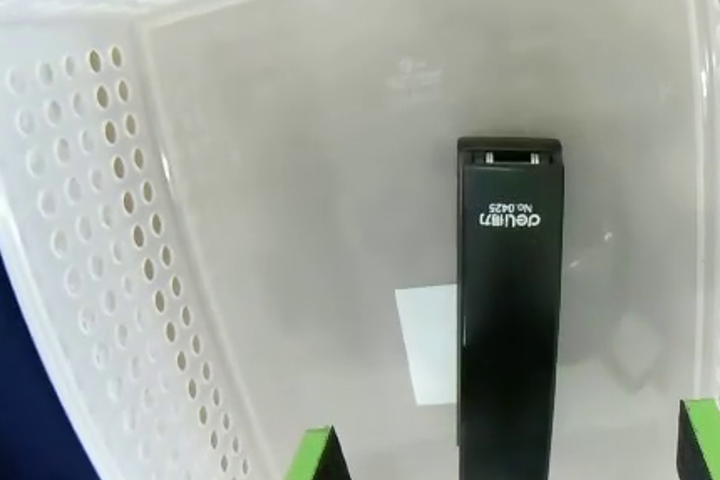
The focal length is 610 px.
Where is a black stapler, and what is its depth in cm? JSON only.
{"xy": [508, 323], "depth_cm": 16.7}
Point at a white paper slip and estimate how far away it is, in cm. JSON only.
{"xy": [424, 342], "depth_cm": 22.1}
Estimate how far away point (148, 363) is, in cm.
18.5
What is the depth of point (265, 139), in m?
0.195
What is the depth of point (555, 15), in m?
0.176
